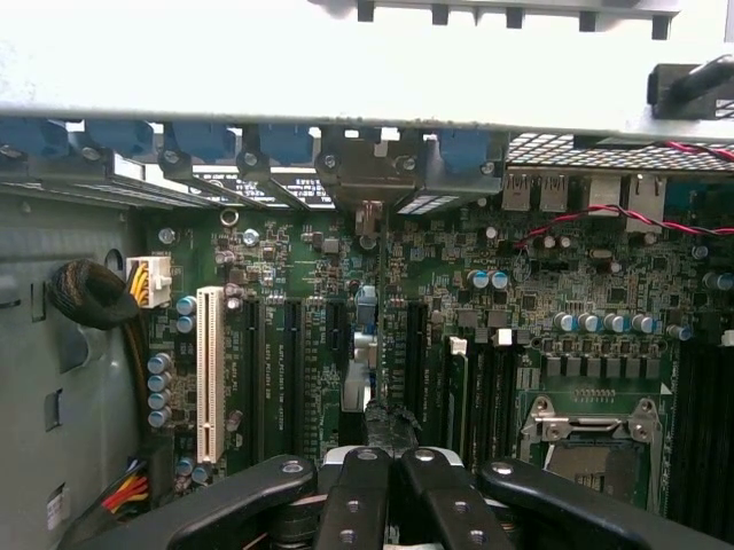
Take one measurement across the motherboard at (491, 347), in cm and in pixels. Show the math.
Actual span ≈ 27.5 cm
Edge pixels: (150, 332), (679, 356)
Apparent span = sqrt((679 - 150)^2 + (356 - 332)^2) = 530 px
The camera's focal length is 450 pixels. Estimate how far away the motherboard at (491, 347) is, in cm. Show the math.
Depth = focal length * actual span / apparent span = 450 * 27.5 / 530 = 23.3 cm
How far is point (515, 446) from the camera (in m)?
0.236
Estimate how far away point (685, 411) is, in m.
0.236
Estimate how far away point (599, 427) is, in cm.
23.3
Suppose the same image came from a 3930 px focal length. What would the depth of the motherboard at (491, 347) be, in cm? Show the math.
Depth = focal length * actual span / apparent span = 3930 * 27.5 / 530 = 203.9 cm
